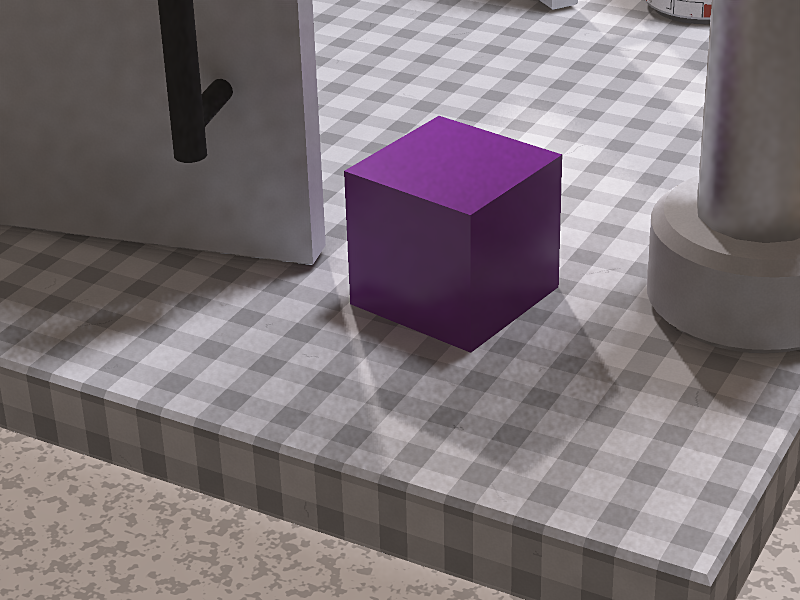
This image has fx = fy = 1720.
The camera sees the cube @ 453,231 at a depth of 54 centimeters.
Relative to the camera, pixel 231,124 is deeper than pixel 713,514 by 10 centimeters.
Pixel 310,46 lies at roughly 57 centimeters from the camera.
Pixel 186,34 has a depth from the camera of 53 centimeters.
